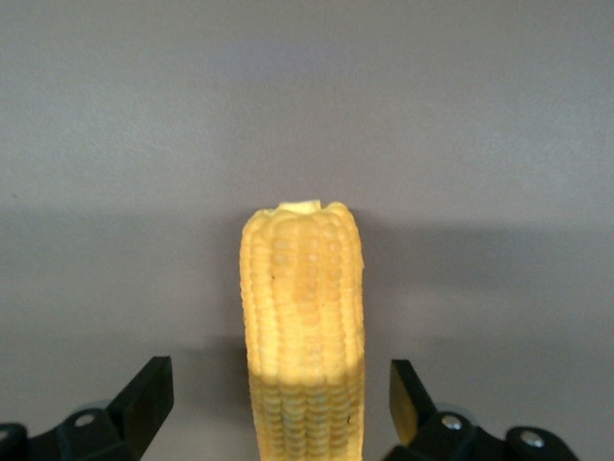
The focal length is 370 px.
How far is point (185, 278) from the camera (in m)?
0.178
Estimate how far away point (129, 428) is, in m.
0.114
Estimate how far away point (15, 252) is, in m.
0.176
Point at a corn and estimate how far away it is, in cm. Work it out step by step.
Pixel: (304, 317)
Edge pixels: (244, 331), (363, 330)
Size in pixels = sqrt((363 - 244)**2 + (331 - 330)**2) = 119 px
Physical size ~ 4.7 cm
Depth = focal length * physical size / size in pixels = 370 * 4.7 / 119 = 14.6 cm
